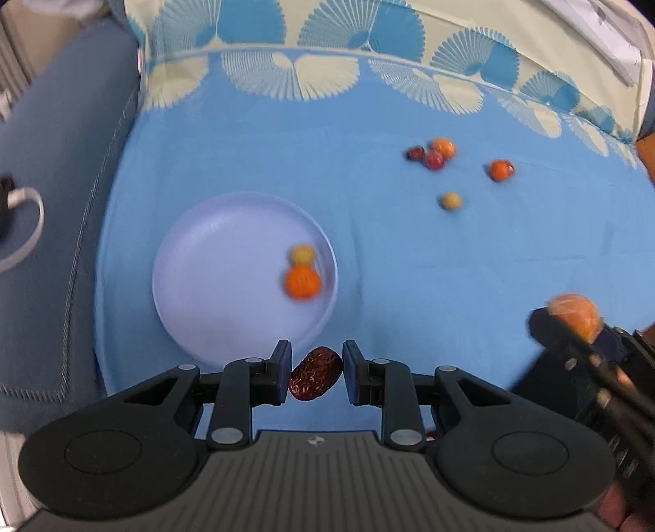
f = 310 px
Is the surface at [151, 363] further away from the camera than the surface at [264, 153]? No.
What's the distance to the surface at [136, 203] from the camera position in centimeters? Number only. 34.7
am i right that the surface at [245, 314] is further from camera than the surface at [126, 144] No.
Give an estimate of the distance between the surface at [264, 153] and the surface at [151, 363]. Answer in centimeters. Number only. 31.5
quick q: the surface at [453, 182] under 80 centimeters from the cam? Yes.
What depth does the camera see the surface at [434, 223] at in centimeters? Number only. 39.1
